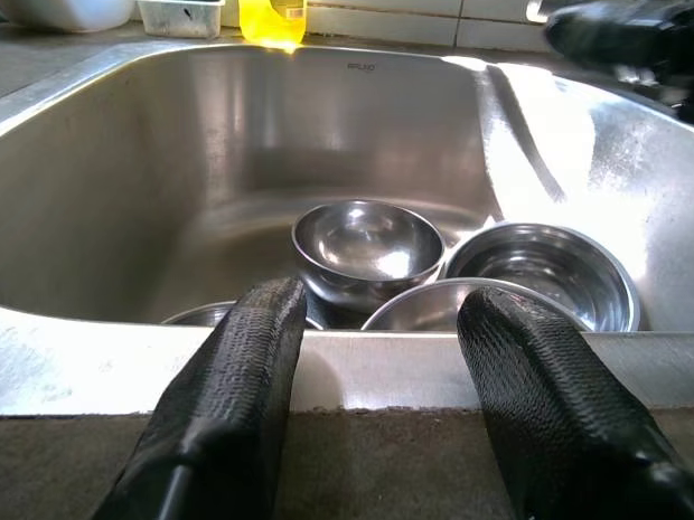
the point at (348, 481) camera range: 8.2 cm
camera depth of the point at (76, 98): 28.7 cm
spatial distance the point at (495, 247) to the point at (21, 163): 36.8 cm
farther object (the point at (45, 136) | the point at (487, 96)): The point at (487, 96)
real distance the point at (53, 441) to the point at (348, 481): 5.3 cm
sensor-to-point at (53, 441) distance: 8.2 cm
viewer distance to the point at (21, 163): 22.8 cm
